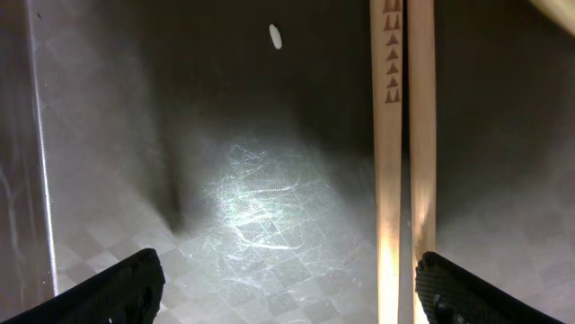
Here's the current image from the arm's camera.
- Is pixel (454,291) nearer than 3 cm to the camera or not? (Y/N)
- N
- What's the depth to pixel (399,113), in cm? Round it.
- 8 cm
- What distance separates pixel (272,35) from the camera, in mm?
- 79 mm
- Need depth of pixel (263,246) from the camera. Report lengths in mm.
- 110 mm
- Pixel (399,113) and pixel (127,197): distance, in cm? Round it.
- 9 cm
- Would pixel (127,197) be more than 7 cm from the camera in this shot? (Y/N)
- Y
